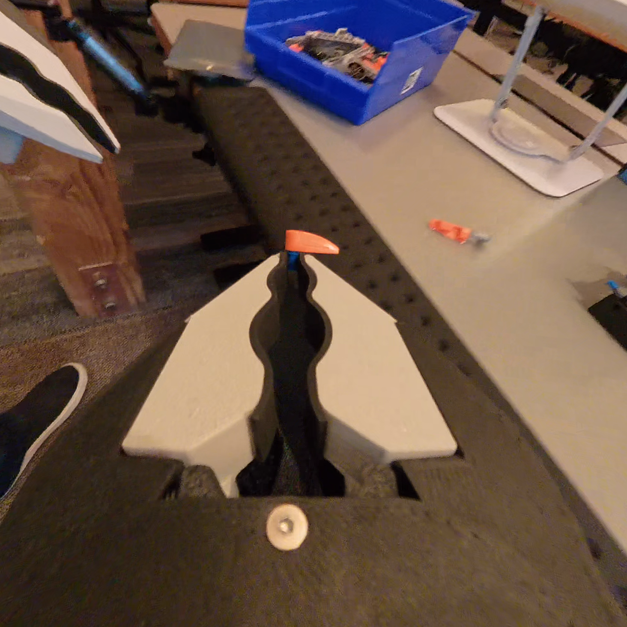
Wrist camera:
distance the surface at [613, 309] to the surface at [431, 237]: 0.166 metres
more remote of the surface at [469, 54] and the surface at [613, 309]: the surface at [469, 54]
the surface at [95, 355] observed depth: 0.910 metres
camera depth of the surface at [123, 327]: 0.971 metres
